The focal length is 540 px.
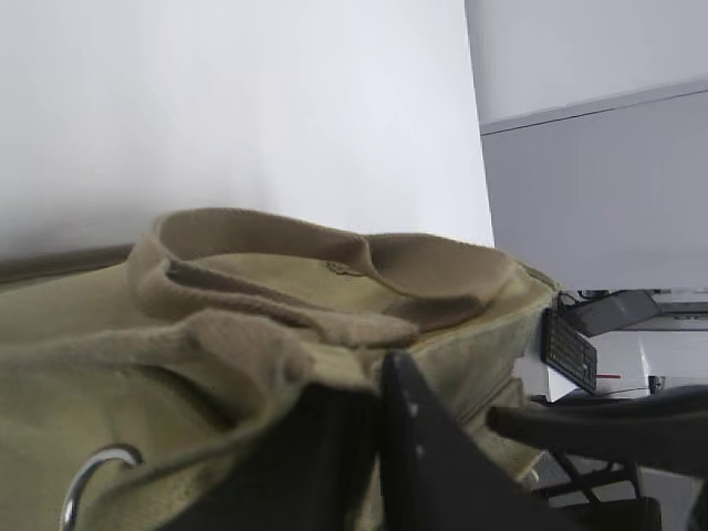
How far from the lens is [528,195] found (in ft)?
4.862

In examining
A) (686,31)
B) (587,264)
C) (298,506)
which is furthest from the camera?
(587,264)

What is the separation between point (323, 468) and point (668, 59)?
86.7 cm

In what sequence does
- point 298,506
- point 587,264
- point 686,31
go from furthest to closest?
1. point 587,264
2. point 686,31
3. point 298,506

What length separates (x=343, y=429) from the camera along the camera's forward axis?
89 millimetres

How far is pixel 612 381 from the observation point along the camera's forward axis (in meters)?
2.476

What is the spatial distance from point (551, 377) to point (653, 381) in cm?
83.5

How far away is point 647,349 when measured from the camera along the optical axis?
237.2 centimetres

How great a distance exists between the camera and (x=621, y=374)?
2.456 m

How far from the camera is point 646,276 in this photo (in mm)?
1422

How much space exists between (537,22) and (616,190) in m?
0.689

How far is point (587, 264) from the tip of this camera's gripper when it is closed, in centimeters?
150.5

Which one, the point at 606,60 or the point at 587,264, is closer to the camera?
the point at 606,60

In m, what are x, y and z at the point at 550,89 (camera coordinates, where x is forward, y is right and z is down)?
(0.851, 0.305, -0.246)

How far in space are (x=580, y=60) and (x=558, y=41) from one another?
4.3 centimetres

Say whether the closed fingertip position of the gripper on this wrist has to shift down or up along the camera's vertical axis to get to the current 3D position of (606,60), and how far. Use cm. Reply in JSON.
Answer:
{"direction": "up", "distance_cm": 30.7}

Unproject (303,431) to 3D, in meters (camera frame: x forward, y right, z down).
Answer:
(0.084, -0.008, 0.028)

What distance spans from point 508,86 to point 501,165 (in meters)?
0.629

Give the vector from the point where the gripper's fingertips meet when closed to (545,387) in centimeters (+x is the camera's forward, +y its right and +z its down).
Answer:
(169.3, 63.3, 42.9)

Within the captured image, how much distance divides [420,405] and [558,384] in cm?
198.1

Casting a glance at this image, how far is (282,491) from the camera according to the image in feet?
0.224

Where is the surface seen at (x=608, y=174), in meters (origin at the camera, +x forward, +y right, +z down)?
(1.360, 0.632, -0.182)

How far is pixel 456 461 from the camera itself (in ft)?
0.251

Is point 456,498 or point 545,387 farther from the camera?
point 545,387

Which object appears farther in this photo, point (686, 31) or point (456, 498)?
point (686, 31)

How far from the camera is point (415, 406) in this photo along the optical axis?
0.302ft

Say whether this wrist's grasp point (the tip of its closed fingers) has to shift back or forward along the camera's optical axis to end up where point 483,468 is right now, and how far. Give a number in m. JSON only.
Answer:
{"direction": "back", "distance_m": 0.045}
